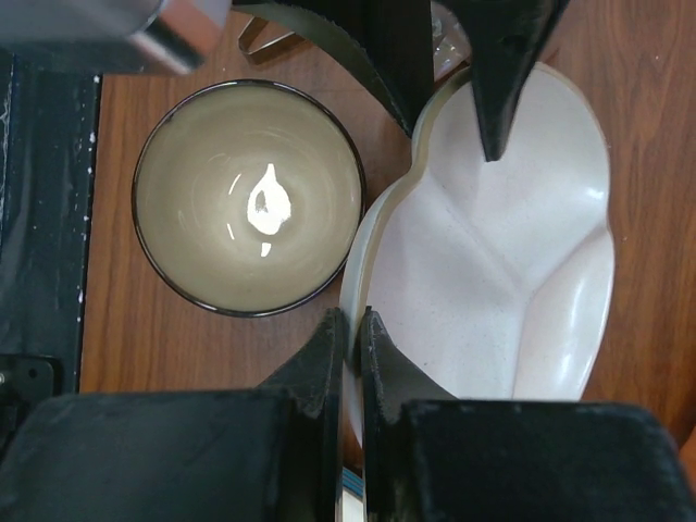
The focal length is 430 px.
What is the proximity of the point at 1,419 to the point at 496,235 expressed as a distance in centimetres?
35.0

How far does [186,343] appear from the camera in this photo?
0.301 m

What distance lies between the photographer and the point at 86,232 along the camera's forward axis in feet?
0.994

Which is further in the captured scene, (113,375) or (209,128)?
(113,375)

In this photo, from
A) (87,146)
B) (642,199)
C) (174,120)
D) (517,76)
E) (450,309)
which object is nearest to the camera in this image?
(517,76)

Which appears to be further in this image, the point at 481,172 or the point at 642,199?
the point at 642,199

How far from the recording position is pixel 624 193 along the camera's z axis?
282 mm

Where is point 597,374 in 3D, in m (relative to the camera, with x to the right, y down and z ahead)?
(0.161, 0.072, 0.284)

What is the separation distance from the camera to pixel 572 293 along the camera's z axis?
0.232 m

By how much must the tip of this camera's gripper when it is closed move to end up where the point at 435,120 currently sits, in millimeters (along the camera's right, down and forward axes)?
(30, -71, 5)

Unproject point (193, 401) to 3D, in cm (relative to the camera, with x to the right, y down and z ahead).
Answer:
(-1.3, 1.1, 3.4)

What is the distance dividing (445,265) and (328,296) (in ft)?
0.416

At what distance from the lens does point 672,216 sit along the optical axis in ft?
0.919

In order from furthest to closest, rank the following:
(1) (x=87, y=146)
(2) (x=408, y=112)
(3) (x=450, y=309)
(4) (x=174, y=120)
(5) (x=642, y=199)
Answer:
(1) (x=87, y=146) > (5) (x=642, y=199) > (4) (x=174, y=120) > (3) (x=450, y=309) > (2) (x=408, y=112)

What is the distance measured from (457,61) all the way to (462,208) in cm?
15.3

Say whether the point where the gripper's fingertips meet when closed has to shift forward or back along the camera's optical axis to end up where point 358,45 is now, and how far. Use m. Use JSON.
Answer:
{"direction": "back", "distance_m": 0.020}

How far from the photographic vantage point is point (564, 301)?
0.230m

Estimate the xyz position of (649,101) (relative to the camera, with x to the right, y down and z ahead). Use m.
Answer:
(0.195, -0.110, 0.281)

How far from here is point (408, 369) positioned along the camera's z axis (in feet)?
0.301

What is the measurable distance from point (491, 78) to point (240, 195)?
7.71 inches

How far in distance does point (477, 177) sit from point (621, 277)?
163 mm

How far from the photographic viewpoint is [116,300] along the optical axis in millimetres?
304

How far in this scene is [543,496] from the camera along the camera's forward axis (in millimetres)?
29

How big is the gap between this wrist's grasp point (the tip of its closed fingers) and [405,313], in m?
0.032

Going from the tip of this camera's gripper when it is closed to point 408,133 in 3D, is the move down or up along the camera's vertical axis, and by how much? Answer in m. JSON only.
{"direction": "up", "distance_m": 0.075}

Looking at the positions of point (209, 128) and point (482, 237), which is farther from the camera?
point (209, 128)

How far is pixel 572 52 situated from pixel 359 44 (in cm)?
22.5
